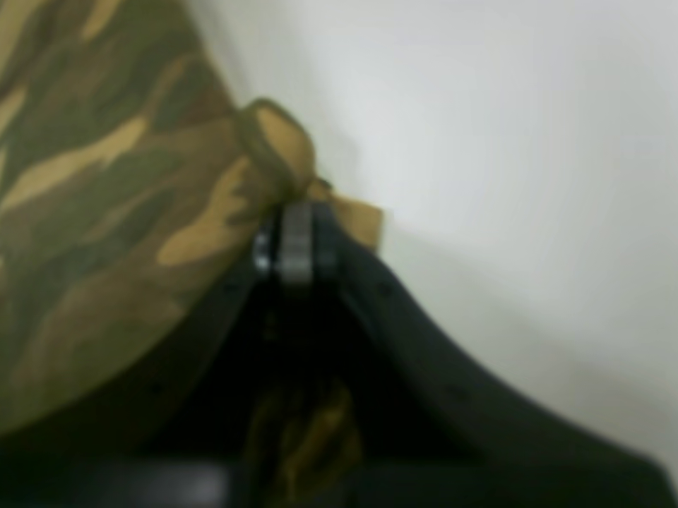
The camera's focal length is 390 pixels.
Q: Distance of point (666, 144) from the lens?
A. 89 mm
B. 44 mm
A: A. 89 mm
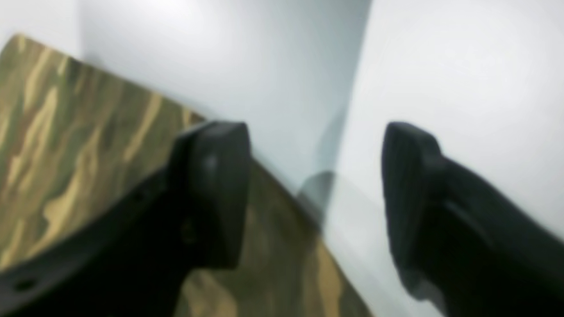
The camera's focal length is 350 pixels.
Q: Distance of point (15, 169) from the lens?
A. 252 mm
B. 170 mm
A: A. 252 mm
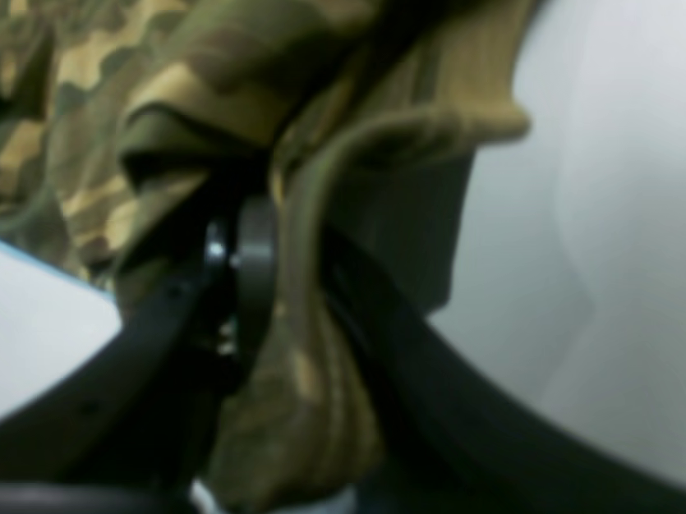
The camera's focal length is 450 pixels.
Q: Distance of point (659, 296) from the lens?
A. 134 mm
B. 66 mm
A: A. 134 mm
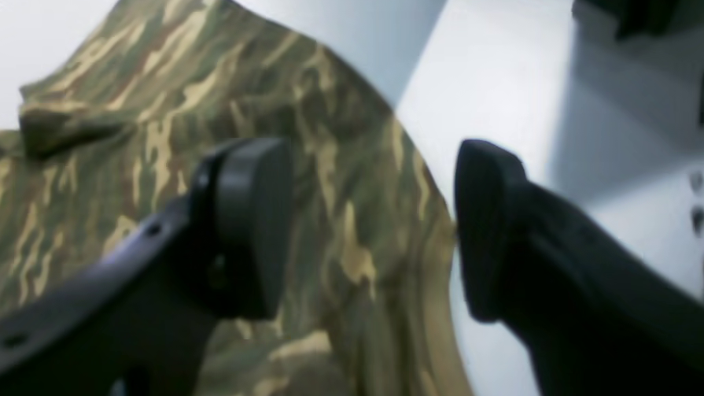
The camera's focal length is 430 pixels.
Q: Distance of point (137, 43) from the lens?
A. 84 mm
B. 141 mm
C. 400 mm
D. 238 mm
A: C. 400 mm
